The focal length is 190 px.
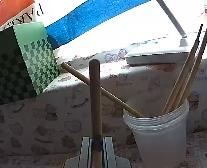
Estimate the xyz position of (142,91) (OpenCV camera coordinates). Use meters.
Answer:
(0.065, 0.012, 0.312)

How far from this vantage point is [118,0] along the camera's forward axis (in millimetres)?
381

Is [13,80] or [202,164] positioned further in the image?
[13,80]

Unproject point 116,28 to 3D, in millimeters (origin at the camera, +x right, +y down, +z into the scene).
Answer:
(29, -123, 403)

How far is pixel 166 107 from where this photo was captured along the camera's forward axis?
0.23 meters

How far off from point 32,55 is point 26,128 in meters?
0.15

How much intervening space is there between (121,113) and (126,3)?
0.756 ft

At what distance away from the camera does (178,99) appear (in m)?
0.23

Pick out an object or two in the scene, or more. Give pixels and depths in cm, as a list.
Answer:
- white desk lamp [157, 52]: 30.0 cm
- white plastic cup [157, 135]: 23.2 cm

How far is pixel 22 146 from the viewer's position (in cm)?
38.6

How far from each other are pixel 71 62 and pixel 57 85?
0.10 meters

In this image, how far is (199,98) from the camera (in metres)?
0.30

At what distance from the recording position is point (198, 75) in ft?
0.94

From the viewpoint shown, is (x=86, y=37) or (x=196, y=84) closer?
(x=196, y=84)

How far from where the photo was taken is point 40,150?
384 millimetres

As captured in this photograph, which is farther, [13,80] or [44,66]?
[44,66]

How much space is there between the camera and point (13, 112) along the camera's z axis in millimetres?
358

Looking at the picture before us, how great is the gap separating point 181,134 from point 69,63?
0.29 meters
